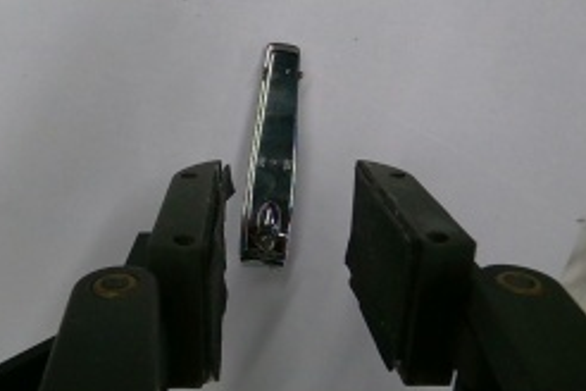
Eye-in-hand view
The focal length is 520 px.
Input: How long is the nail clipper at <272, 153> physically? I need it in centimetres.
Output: 5.6cm
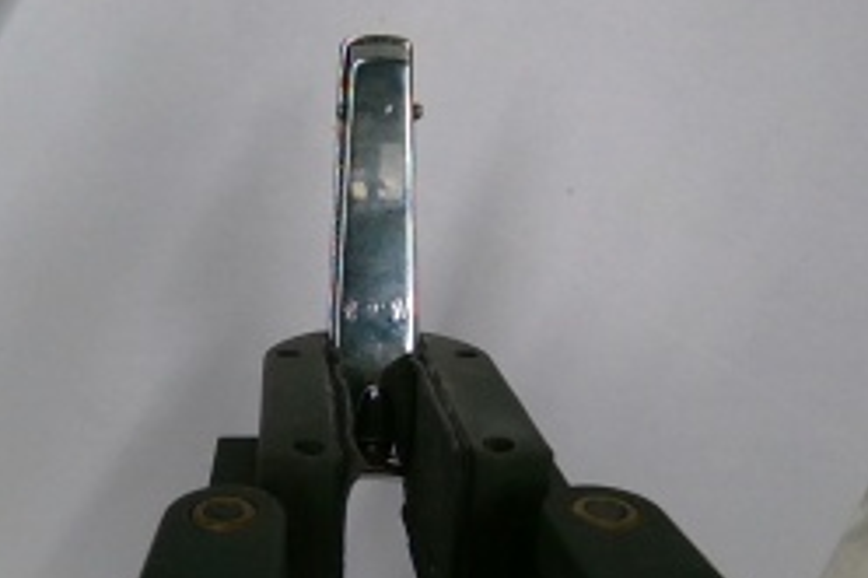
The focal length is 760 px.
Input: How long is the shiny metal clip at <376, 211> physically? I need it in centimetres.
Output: 4.3cm
